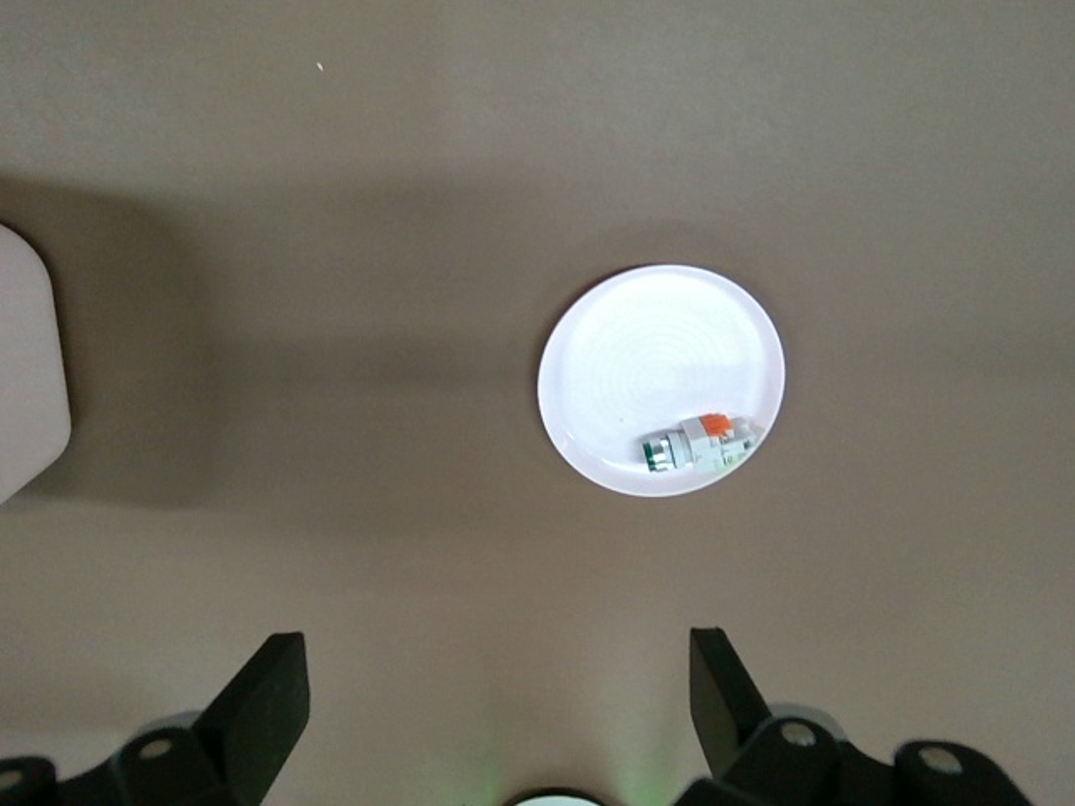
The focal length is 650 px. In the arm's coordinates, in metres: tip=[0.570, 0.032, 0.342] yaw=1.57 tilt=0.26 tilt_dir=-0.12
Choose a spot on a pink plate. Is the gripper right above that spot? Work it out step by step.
Pink plate: pixel (647, 353)
Where the gripper would land: (535, 316)
Error right in the image ≈ 0.085 m
Error up in the image ≈ -0.029 m
Image right, in the arm's axes = (cos(yaw), sin(yaw)) = (cos(1.57), sin(1.57)) = (0.001, 1.000)
Image up, in the arm's axes = (-sin(yaw), cos(yaw)) = (-1.000, 0.001)
Move = error right × image right + error up × image up = 0.085 × (0.001, 1.000) + (-0.029) × (-1.000, 0.001) = (0.029, 0.085) m
Target = tip + move = (0.570, 0.032) + (0.029, 0.085) = (0.599, 0.117) m
Distance to move = √(0.029² + 0.085²) = 0.090 m
Lined up (within 0.02 m)? 0.090 ≥ 0.02, so no
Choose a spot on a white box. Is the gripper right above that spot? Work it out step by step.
White box: pixel (26, 371)
Where the gripper would land: (535, 316)
Error right in the image ≈ -0.348 m
Error up in the image ≈ -0.020 m
Image right, in the arm's axes = (cos(yaw), sin(yaw)) = (cos(1.57), sin(1.57)) = (0.001, 1.000)
Image up, in the arm's axes = (-sin(yaw), cos(yaw)) = (-1.000, 0.001)
Move = error right × image right + error up × image up = -0.348 × (0.001, 1.000) + (-0.020) × (-1.000, 0.001) = (0.020, -0.348) m
Target = tip + move = (0.570, 0.032) + (0.020, -0.348) = (0.590, -0.316) m
Distance to move = √(0.020² + (-0.348)²) = 0.349 m
Lined up (within 0.02 m)? 0.349 ≥ 0.02, so no
